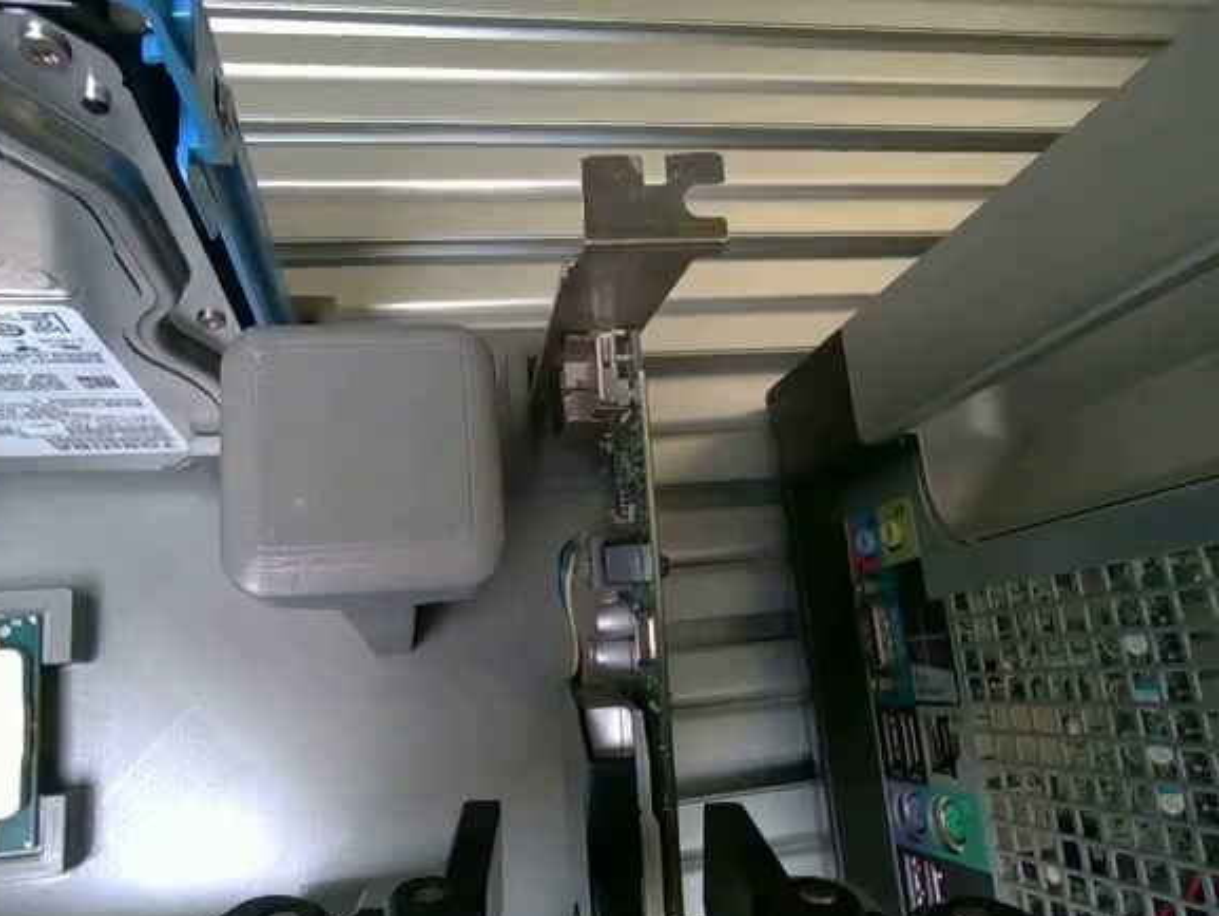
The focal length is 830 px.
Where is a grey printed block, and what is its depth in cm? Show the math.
Location: (359, 475)
Edge pixels: (220, 489), (502, 489)
Span in pixels = 502 - 220 = 282 px
Actual span ≈ 2.8 cm
Depth = focal length * actual span / span in pixels = 830 * 2.8 / 282 = 8.2 cm
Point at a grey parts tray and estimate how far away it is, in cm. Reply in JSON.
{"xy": [230, 720], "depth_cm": 20.5}
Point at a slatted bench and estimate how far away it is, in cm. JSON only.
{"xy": [713, 127], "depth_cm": 27.3}
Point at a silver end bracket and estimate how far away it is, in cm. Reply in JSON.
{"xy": [633, 235], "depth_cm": 10.7}
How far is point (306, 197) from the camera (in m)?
0.246
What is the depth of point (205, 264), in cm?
12.3
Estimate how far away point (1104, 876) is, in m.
0.148
